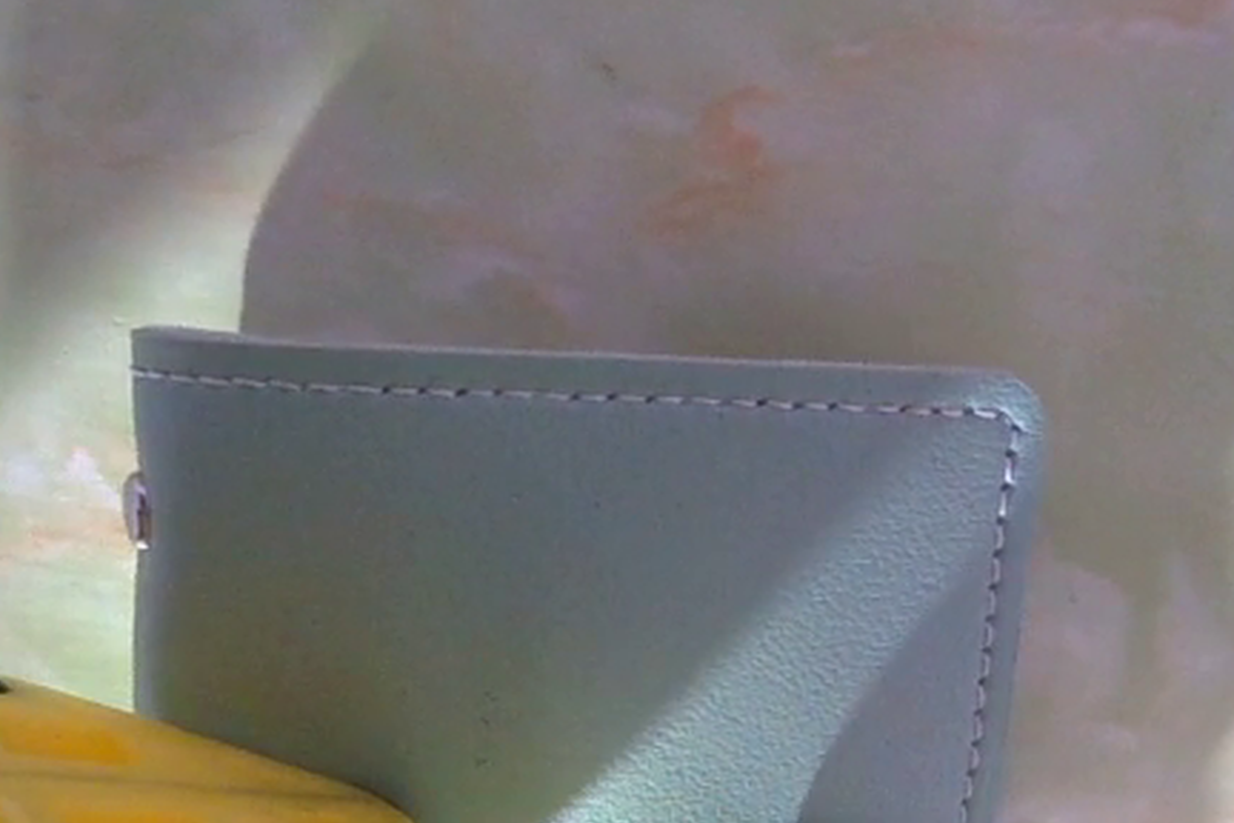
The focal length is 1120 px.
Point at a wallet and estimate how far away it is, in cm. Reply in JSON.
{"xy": [655, 624], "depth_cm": 9.5}
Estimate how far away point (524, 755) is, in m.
0.098
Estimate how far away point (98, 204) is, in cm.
10.1
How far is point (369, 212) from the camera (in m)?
0.102
